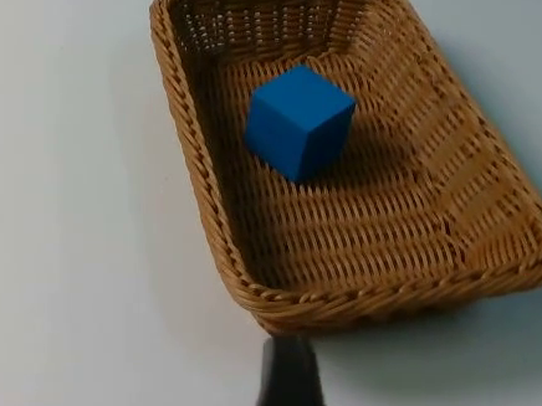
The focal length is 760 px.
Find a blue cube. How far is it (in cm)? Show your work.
Location: (300, 113)
Opposite edges: (268, 163), (326, 81)
Size in pixels = √((326 − 268)² + (163 − 81)²) = 100 px
Real size ≈ 6.9 cm
Depth = focal length × real size / size in pixels = 760 × 6.9 / 100 = 52.4 cm
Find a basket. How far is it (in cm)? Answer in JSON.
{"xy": [428, 219], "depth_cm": 51.2}
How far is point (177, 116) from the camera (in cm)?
48.7
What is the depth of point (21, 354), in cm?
43.6
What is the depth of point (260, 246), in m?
0.487
